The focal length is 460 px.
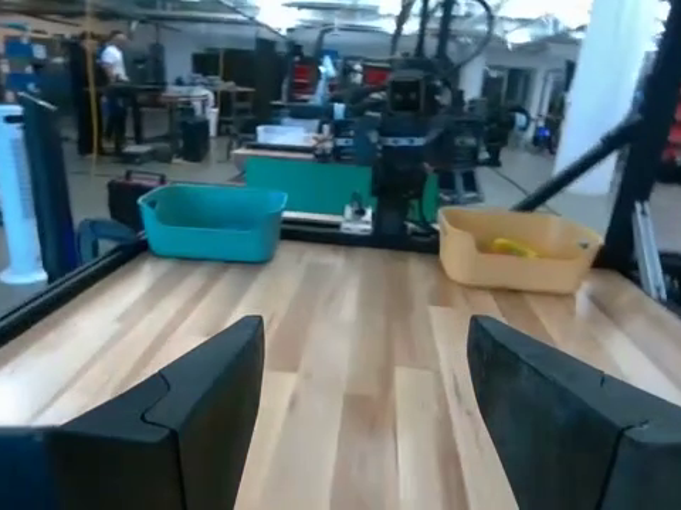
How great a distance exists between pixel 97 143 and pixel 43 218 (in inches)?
109.18

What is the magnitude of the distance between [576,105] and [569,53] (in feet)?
1.80

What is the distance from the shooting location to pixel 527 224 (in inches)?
28.28

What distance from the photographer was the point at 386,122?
58.1 cm

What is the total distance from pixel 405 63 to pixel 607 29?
367.0 cm

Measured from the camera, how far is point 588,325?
54.8 centimetres

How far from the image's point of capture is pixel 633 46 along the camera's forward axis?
133.10 inches

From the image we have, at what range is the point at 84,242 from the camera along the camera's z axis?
26.08 inches

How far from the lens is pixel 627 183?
0.70m

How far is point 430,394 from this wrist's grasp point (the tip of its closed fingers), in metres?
0.32

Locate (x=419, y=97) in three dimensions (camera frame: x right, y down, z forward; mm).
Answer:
(98, -197, 576)

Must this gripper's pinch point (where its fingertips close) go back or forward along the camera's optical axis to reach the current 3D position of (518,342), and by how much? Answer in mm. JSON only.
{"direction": "back", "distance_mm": 19}

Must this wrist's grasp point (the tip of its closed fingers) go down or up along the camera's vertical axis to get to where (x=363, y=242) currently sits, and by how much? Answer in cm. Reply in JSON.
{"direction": "up", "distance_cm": 4.0}

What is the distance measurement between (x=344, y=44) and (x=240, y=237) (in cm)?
381.3

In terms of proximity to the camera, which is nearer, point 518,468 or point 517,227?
point 518,468

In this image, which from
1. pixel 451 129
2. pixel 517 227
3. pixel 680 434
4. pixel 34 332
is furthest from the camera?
pixel 517 227

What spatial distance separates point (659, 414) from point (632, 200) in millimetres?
762

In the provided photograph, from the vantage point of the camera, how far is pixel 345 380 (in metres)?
0.41

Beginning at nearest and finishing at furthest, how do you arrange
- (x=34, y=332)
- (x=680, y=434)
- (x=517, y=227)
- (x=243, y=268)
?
(x=680, y=434) → (x=34, y=332) → (x=243, y=268) → (x=517, y=227)

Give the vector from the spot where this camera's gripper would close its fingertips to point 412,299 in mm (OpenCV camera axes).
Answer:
(83, 37, 476)

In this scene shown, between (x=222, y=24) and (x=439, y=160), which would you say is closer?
(x=439, y=160)

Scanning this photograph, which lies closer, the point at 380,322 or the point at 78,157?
the point at 380,322

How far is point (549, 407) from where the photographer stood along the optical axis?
0.07 m

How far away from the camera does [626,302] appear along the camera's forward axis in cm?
62.2

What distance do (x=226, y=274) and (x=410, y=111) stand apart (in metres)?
0.32

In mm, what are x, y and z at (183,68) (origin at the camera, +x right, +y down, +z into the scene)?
(-1501, -1785, 4358)

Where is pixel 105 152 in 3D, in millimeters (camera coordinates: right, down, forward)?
(-2311, -1012, 4454)
